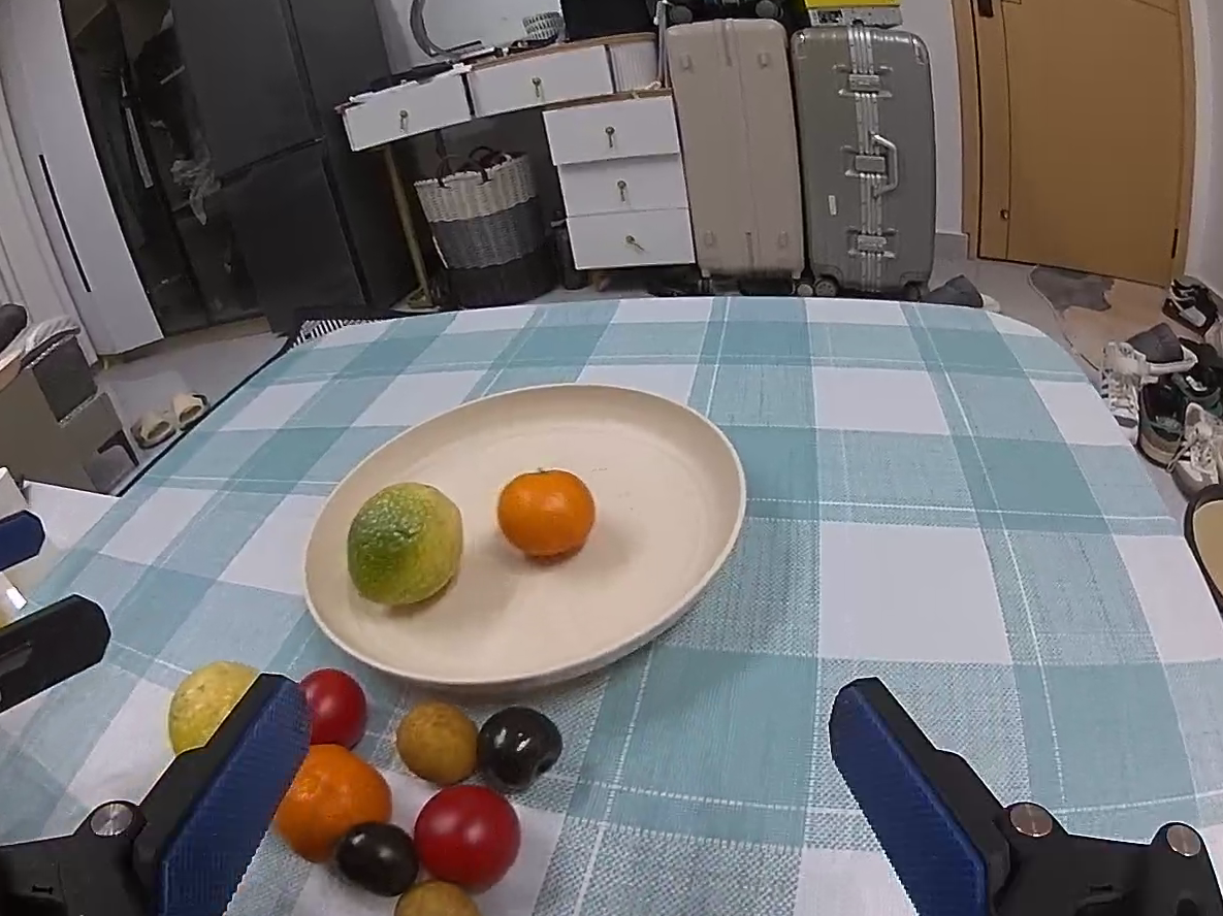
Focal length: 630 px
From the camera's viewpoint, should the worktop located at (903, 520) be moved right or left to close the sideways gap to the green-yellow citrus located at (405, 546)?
Left
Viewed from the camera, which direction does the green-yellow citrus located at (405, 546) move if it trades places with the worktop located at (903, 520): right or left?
Right
